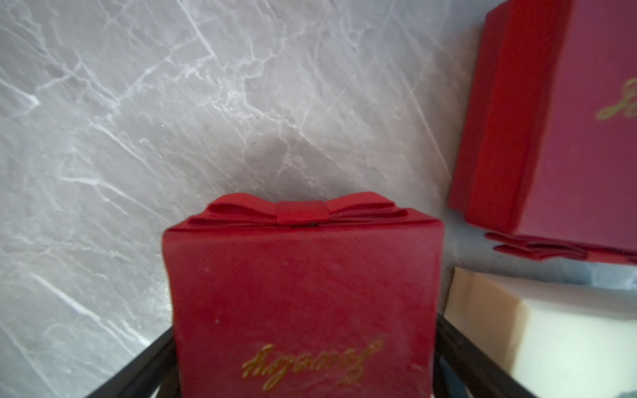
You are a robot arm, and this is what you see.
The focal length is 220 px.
Horizontal alignment with the smooth cream block requires moving which way, left or right?
Right
How far do the fingertips need to slide left or right to match up with the box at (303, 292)?
Left 3 millimetres
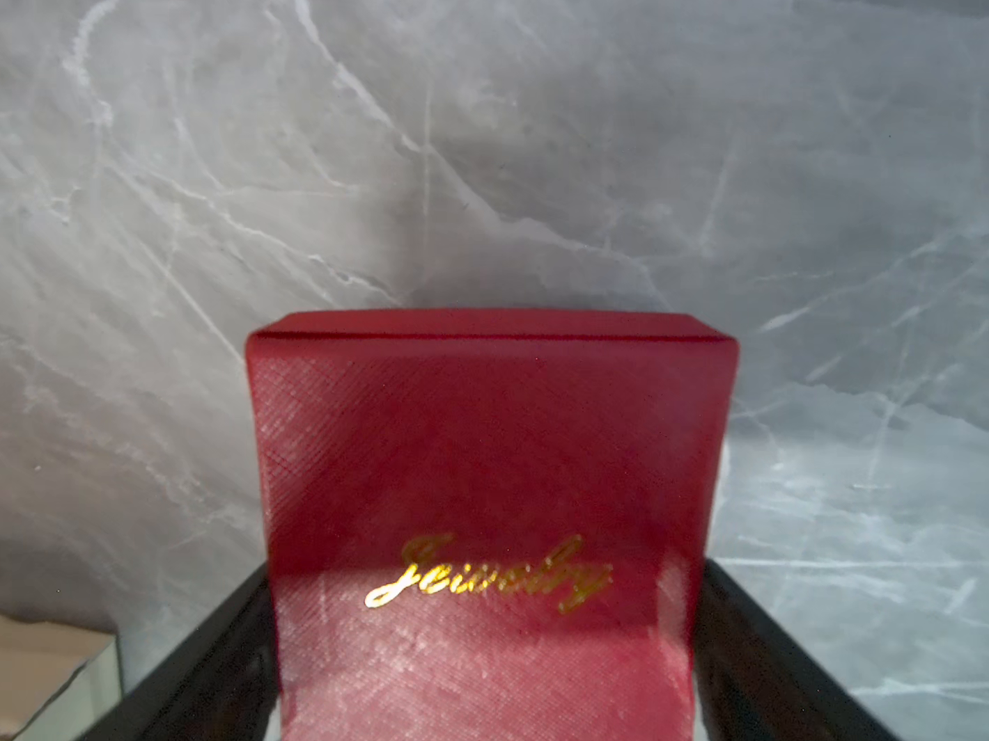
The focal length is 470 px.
How far do the fingertips need to slide left or right to match up with the lid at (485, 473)?
Left 1 millimetre
